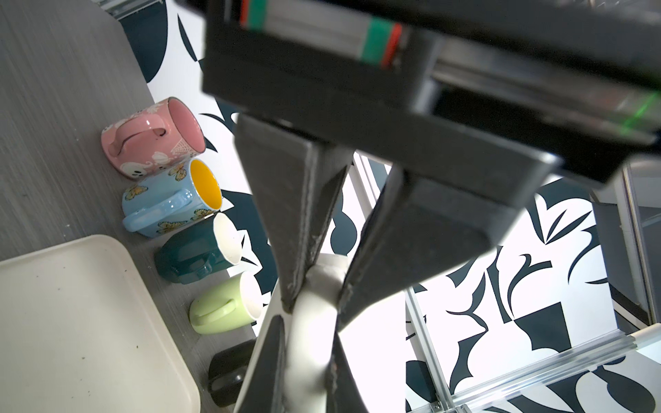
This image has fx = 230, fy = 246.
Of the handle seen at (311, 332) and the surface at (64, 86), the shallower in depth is the handle seen at (311, 332).
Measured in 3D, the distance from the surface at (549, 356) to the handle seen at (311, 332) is 96.5 centimetres.
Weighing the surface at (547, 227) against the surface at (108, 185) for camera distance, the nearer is the surface at (108, 185).
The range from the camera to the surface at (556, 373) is 64.1 centimetres.
